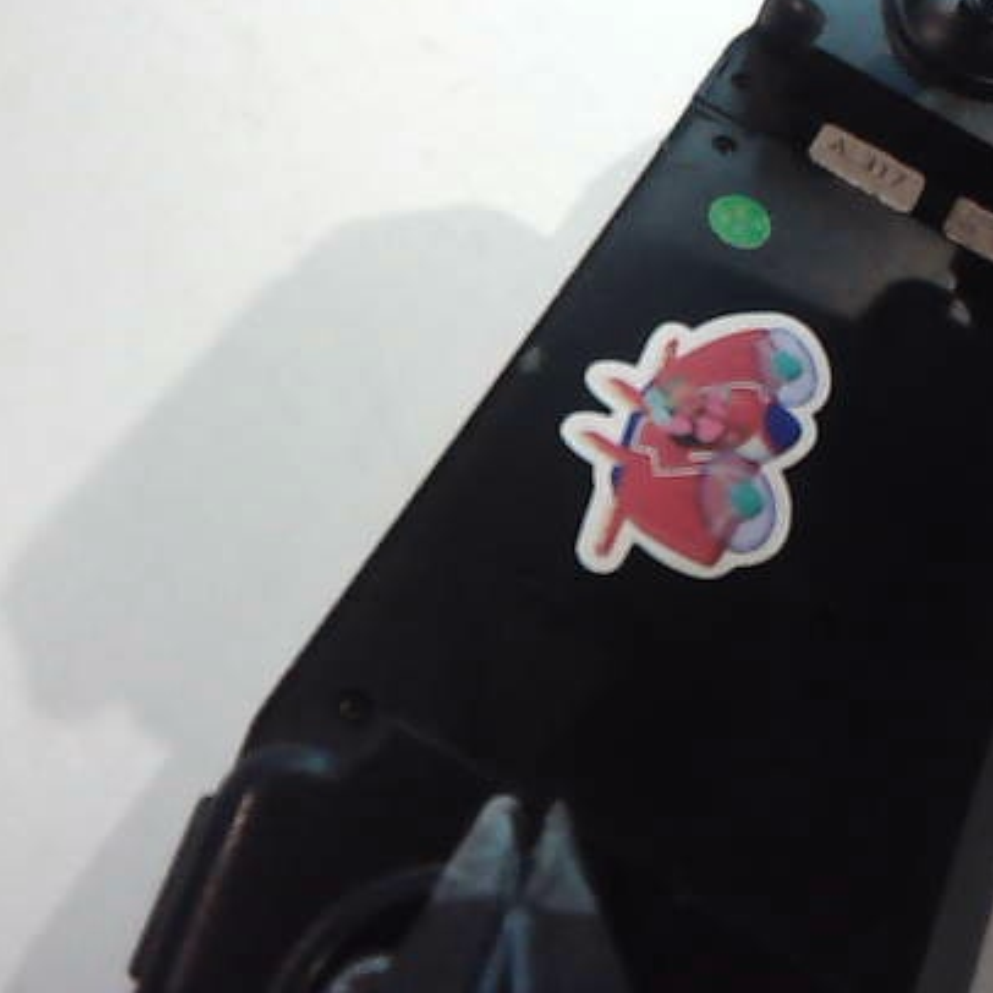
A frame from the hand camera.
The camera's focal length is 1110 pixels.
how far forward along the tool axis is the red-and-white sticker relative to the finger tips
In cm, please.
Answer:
About 6.7 centimetres
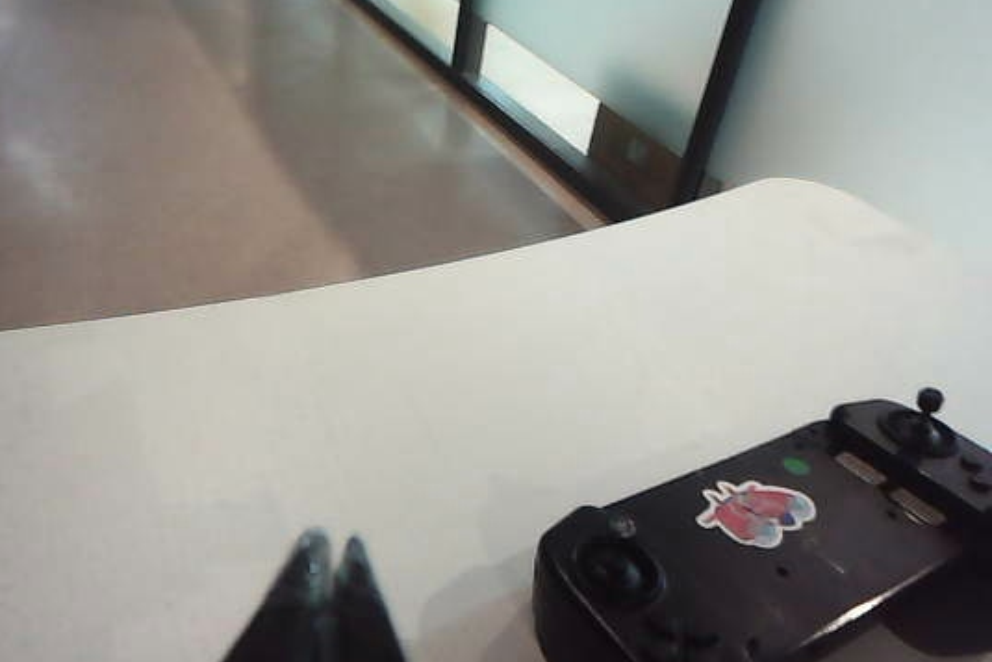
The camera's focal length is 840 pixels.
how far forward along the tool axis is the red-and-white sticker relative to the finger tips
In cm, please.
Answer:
About 17.5 centimetres
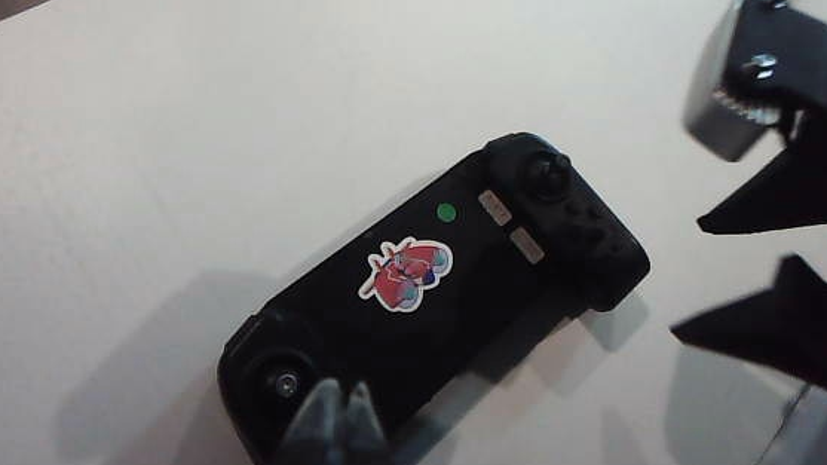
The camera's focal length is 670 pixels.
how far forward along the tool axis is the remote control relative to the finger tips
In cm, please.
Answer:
About 17.8 centimetres
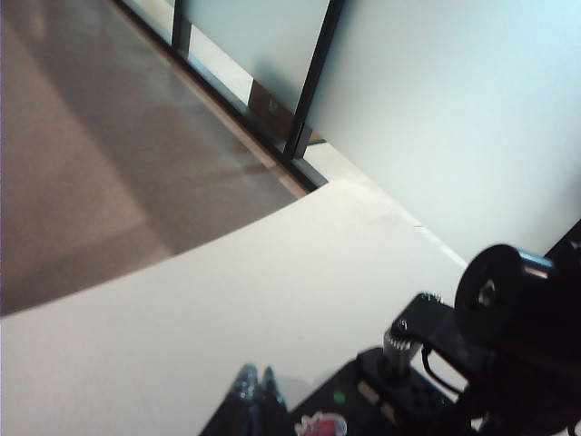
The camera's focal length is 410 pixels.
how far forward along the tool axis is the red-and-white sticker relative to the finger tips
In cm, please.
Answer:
About 14.7 centimetres
